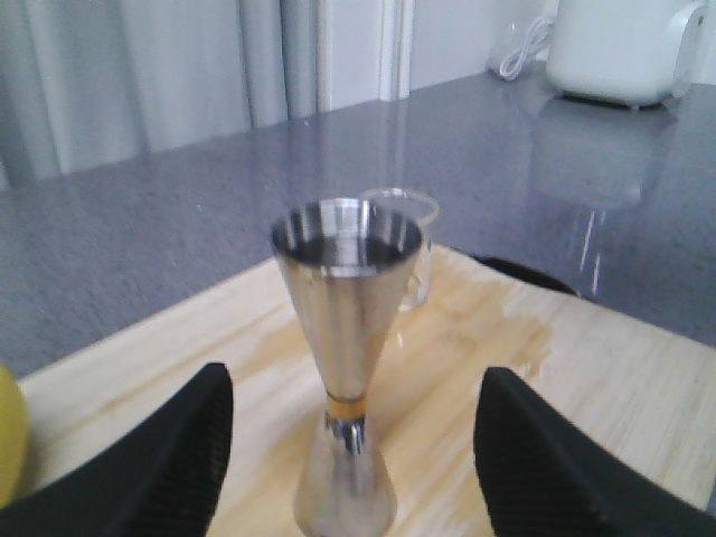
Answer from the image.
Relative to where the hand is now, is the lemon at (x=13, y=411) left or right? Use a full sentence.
Relative to the gripper, the lemon at (x=13, y=411) is on the left.
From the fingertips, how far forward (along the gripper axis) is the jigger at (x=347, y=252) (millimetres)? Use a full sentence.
Only counting the approach direction, the jigger at (x=347, y=252) is forward of the fingertip plane by 76 millimetres.
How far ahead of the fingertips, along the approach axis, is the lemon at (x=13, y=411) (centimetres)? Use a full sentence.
The fingertips would draw even with the lemon at (x=13, y=411) after a forward move of 7.8 centimetres.
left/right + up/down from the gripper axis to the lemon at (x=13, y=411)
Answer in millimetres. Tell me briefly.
It's 128 millimetres to the left and 59 millimetres down.
